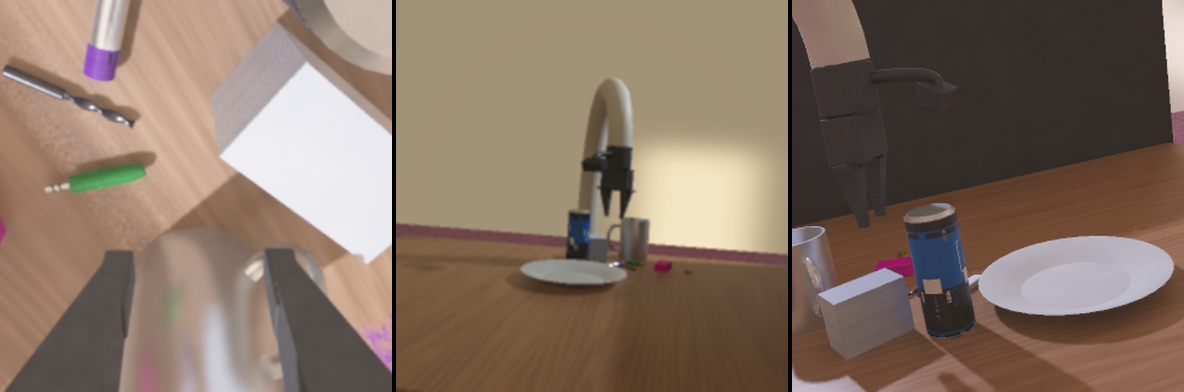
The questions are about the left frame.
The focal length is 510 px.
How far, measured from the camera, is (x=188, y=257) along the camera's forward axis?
25.7 centimetres

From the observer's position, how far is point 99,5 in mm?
206

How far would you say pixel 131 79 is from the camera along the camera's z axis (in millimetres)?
235

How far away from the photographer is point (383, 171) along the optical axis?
0.633 ft

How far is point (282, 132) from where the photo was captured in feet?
0.602

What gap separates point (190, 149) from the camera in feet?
0.837

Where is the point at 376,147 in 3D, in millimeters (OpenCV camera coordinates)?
(65, -18, 188)

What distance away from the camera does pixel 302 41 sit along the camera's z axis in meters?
0.229

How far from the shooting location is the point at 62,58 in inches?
9.02

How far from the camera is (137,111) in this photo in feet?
0.799
